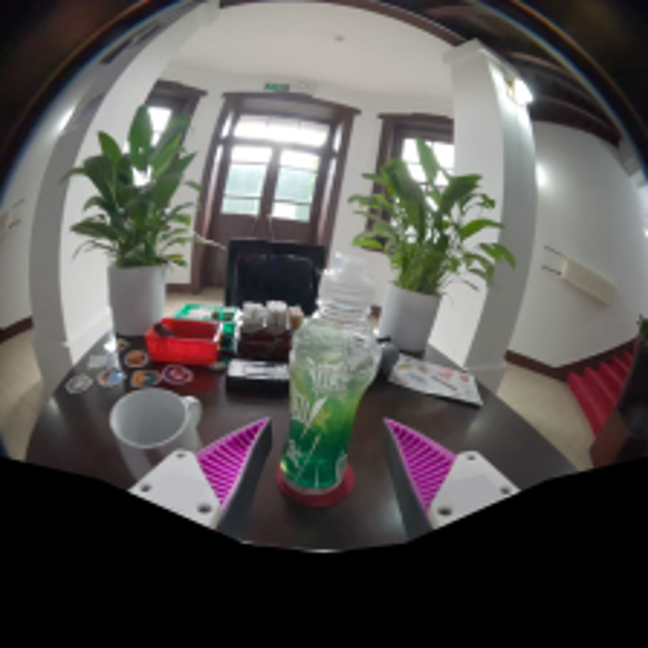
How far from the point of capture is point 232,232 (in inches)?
131.78

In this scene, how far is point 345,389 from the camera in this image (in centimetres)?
17.3

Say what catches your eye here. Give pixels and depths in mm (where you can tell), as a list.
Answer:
- dark table [493, 429]: 346 mm
- round red coaster [319, 499]: 211 mm
- white cup [151, 429]: 199 mm
- clear plastic bottle [328, 391]
- dark chair [276, 276]: 968 mm

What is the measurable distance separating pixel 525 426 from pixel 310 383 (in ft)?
1.548

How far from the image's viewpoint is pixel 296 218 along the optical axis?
3.472 metres

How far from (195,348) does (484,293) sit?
1.234 metres

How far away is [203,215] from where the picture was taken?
2875 millimetres

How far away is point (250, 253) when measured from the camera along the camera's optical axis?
103.0cm

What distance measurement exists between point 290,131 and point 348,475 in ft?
13.265

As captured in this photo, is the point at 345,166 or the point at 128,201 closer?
the point at 128,201

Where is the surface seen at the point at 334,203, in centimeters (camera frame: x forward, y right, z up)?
(309.7, 11.2, 157.3)

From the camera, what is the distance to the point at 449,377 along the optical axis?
516mm

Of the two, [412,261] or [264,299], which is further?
[264,299]

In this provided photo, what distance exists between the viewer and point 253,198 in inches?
126.92

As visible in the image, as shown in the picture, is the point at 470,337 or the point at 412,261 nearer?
the point at 412,261

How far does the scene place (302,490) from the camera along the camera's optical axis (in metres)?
0.212

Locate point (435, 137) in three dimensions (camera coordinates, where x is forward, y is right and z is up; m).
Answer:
(2.507, 1.515, 2.557)

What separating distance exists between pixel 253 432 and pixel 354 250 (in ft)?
11.396
